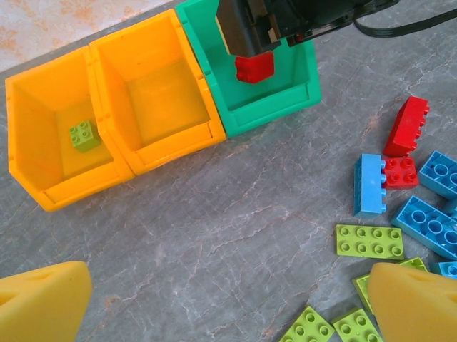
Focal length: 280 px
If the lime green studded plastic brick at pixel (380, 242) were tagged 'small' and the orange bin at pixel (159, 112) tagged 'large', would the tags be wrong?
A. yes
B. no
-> B. no
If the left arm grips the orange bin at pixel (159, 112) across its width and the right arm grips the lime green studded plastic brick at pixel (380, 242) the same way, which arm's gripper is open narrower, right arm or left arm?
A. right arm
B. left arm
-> A. right arm
